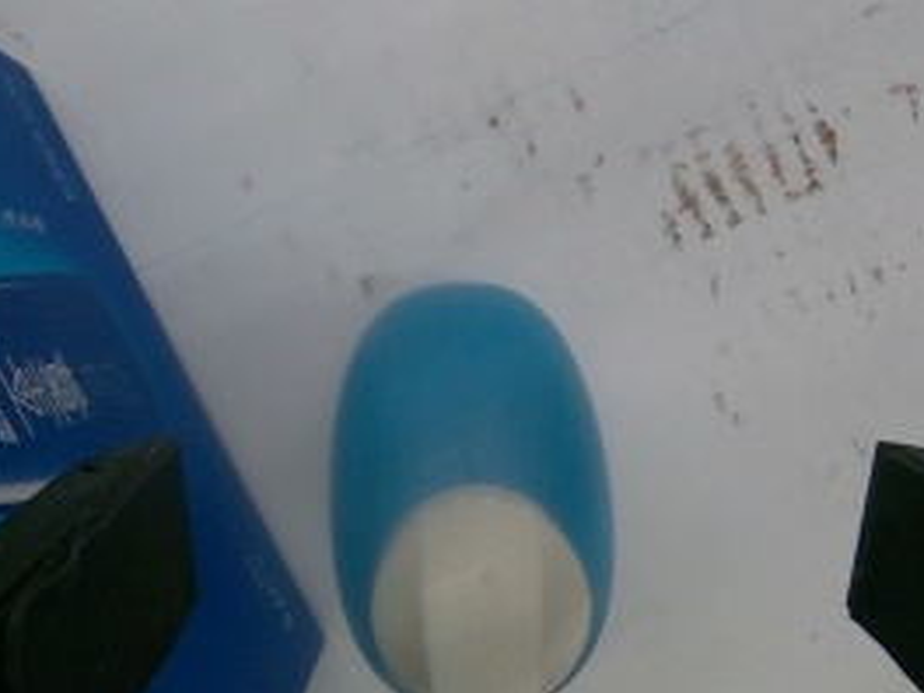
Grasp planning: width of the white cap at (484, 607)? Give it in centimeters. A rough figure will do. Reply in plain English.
The width of the white cap at (484, 607) is 3 cm.

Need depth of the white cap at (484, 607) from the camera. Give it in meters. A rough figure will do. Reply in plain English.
The distance from the camera to the white cap at (484, 607) is 0.11 m.

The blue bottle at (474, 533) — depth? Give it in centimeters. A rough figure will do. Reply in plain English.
The blue bottle at (474, 533) has a depth from the camera of 11 cm.

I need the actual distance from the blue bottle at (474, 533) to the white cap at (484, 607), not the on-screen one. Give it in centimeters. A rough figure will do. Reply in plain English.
A string stretched from the blue bottle at (474, 533) to the white cap at (484, 607) would measure 1 cm.

